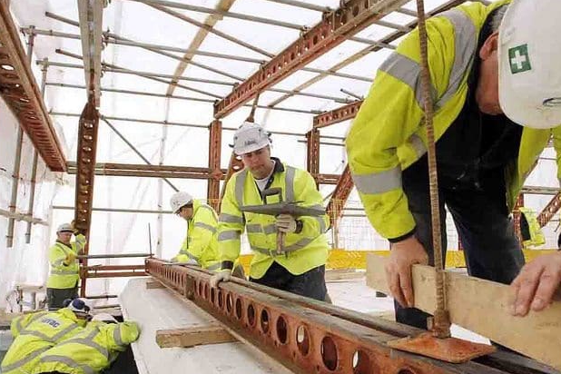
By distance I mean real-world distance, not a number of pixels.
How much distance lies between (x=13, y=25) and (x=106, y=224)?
775cm

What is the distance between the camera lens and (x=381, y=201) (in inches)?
60.0

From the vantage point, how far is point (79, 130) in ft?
23.6

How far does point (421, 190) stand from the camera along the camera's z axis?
6.07 ft

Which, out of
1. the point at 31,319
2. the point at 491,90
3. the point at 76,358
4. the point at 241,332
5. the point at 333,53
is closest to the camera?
the point at 491,90

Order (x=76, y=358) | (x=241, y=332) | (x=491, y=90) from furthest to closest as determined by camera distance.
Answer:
1. (x=76, y=358)
2. (x=241, y=332)
3. (x=491, y=90)

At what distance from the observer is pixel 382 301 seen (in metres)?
5.15

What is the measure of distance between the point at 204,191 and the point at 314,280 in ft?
29.0

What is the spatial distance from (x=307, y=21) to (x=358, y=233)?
24.4 ft

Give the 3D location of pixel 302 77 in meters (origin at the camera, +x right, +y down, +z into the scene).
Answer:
(0.43, -2.06, 8.88)

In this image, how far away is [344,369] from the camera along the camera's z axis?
132cm

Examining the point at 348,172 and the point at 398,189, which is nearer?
the point at 398,189

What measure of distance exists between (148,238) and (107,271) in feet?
5.52

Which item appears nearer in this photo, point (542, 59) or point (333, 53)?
point (542, 59)

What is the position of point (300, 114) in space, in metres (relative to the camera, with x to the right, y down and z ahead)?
(0.49, -1.76, 11.47)

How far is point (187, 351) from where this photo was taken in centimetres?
211

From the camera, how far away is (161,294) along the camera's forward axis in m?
4.58

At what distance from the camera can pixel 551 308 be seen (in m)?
0.86

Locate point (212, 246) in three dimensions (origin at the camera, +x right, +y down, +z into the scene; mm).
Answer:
(-760, 679, 5260)

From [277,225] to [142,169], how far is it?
26.2 ft

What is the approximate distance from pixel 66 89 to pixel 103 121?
120 cm

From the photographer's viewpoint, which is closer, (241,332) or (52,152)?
(241,332)

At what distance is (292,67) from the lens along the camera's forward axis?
650 cm
